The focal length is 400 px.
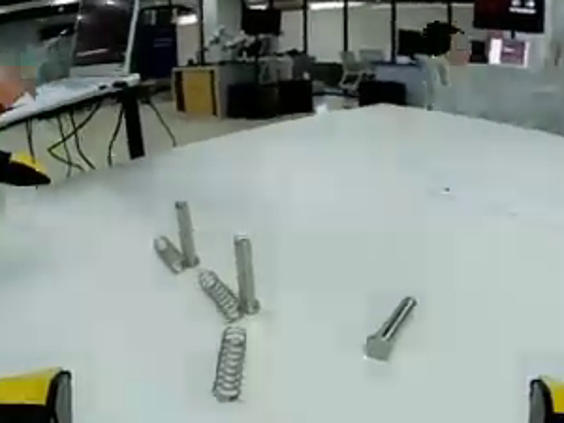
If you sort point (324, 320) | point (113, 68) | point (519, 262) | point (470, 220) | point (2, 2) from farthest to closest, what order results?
point (2, 2), point (113, 68), point (470, 220), point (519, 262), point (324, 320)

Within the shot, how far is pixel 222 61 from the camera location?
521.7 centimetres

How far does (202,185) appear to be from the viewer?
537mm

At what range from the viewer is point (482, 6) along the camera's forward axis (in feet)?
9.052

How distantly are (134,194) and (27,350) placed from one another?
1.021ft

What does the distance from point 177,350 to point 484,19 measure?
139.53 inches

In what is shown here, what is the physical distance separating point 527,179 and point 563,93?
0.789m

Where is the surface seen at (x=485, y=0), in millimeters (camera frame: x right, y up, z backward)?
(1719, 1788, -2712)

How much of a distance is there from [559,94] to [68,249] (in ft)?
4.412

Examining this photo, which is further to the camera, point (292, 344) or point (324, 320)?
point (324, 320)

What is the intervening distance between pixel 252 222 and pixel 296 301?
14.9 centimetres

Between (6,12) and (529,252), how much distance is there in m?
7.027

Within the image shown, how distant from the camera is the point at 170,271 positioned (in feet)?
1.095

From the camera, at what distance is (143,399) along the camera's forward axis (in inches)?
7.97

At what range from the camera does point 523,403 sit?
0.178 m

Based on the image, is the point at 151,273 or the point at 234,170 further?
the point at 234,170

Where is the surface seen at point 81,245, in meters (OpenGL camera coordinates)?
(-0.211, -0.036, -0.382)

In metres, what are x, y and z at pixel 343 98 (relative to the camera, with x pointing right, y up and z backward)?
(0.912, 1.692, -5.758)

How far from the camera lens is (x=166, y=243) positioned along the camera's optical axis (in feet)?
1.211

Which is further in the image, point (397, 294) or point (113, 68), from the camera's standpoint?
point (113, 68)

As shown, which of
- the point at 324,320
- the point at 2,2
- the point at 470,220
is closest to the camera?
the point at 324,320

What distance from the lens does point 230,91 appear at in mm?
5147

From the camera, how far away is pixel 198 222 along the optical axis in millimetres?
423
